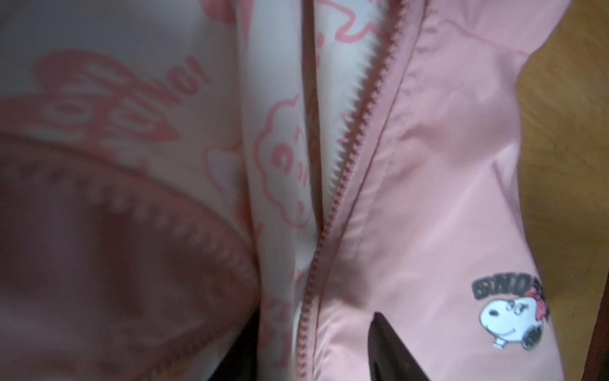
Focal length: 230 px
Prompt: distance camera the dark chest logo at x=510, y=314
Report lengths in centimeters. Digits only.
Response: 12.4

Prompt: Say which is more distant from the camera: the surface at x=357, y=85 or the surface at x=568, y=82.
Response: surface at x=568, y=82

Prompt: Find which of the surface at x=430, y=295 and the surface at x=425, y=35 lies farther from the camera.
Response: surface at x=430, y=295

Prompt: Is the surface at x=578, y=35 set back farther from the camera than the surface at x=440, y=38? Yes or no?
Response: yes

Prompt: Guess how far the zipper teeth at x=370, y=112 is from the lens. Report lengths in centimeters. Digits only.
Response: 8.9

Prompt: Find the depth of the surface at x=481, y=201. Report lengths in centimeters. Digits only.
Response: 10.7

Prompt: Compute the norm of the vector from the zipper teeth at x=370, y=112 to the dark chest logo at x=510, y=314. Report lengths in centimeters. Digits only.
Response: 14.0

